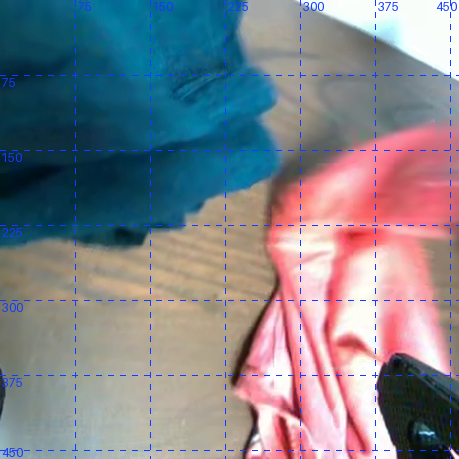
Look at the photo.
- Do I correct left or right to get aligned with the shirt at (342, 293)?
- Right
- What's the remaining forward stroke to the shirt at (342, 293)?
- 9.7 in
